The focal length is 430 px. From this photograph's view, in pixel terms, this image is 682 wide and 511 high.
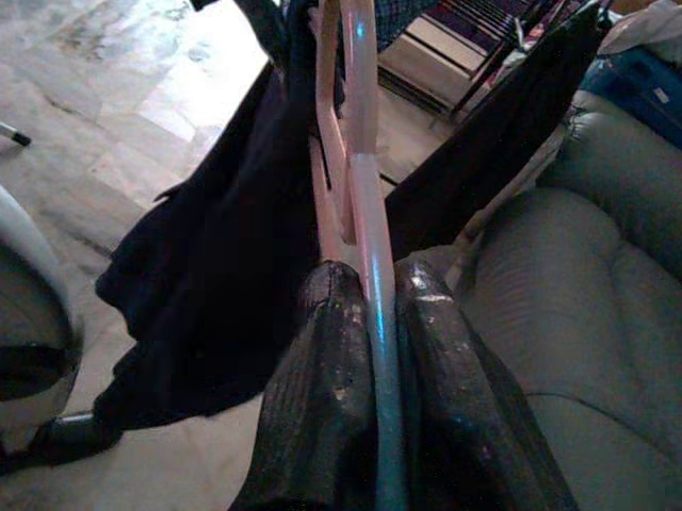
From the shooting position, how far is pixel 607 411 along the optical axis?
51.5 centimetres

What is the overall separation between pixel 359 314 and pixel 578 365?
1.919 ft

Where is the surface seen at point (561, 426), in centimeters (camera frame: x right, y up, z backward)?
(25.4, -20.3, -49.1)

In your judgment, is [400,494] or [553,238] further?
[553,238]

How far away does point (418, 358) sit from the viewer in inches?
2.55

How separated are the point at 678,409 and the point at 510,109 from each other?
1.652ft

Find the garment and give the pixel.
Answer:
[212,277]

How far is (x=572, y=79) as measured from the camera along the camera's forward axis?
2.380ft

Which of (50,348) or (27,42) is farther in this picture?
(27,42)

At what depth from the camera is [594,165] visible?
848 mm

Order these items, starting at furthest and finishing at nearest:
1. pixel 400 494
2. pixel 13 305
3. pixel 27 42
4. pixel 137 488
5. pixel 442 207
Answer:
1. pixel 27 42
2. pixel 442 207
3. pixel 137 488
4. pixel 13 305
5. pixel 400 494

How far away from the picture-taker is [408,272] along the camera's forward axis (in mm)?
82

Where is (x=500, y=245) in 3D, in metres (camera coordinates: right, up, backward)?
(0.311, 0.009, -0.833)

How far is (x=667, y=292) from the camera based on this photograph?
2.739 ft

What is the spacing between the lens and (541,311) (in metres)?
0.636

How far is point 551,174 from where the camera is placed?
2.892ft

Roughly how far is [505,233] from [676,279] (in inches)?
15.05

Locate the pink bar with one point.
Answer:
(362,212)

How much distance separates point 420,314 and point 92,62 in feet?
4.405
